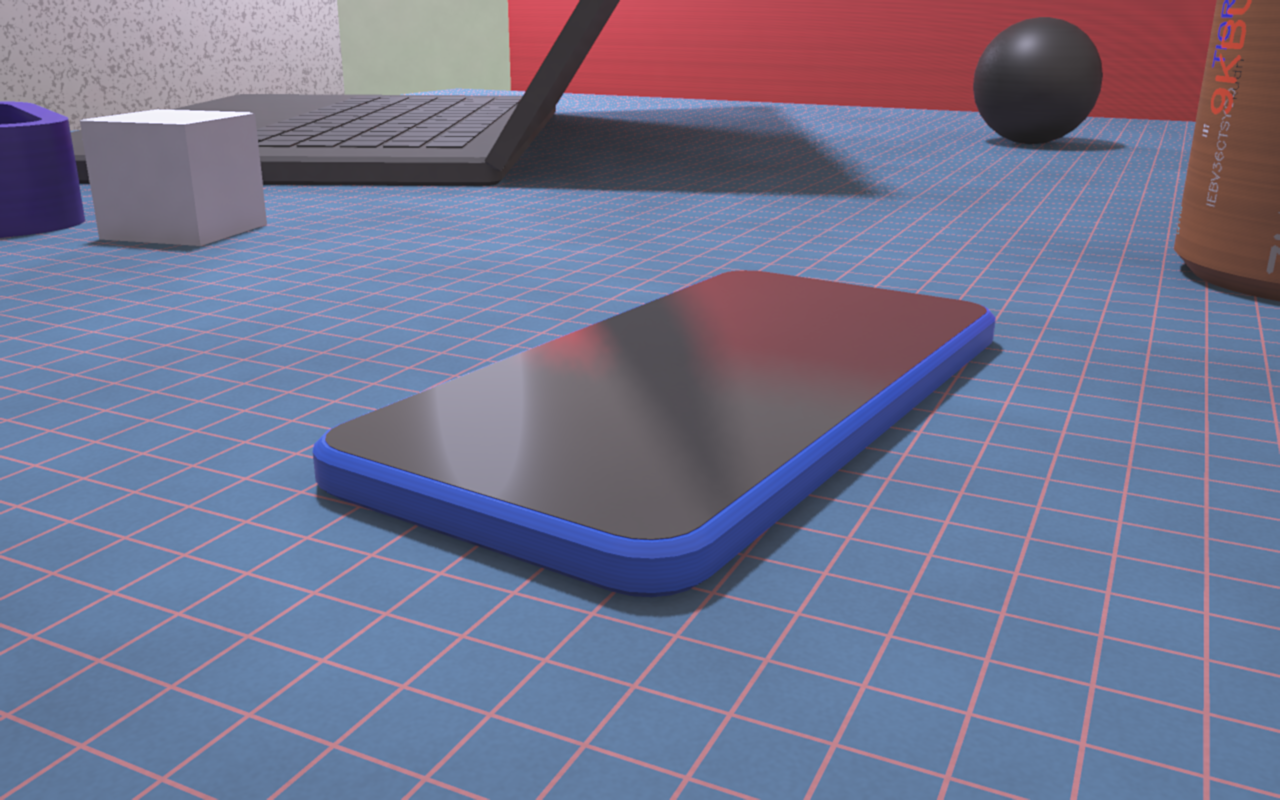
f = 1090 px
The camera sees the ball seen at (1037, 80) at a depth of 22 inches.
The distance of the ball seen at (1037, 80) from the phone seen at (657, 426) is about 19 inches.
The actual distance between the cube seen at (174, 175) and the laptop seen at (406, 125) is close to 9 inches.
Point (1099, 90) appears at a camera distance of 23 inches.
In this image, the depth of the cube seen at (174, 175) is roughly 13 inches.
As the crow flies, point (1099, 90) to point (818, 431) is 19 inches.
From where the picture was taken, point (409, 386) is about 9 inches away.
